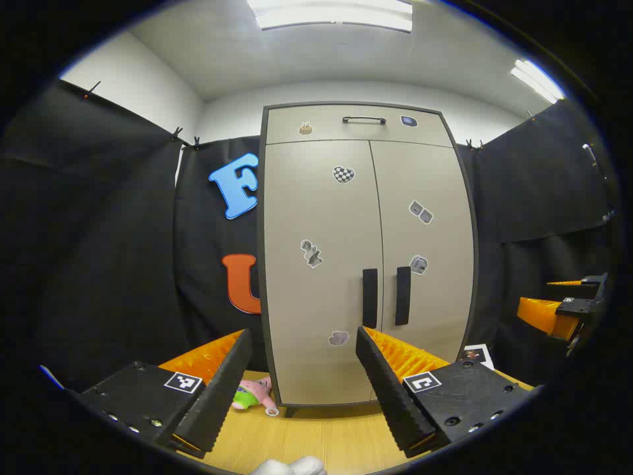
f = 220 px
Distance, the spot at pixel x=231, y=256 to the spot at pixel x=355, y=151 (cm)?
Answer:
roughly 67.1cm
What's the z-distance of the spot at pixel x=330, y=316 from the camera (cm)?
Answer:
roughly 43.0cm
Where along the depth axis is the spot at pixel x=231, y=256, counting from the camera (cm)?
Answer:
roughly 83.8cm
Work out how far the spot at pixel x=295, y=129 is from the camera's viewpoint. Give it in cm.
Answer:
roughly 46.7cm
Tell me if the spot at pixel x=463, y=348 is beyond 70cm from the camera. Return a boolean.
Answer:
false
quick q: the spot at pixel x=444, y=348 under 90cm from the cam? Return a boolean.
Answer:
true
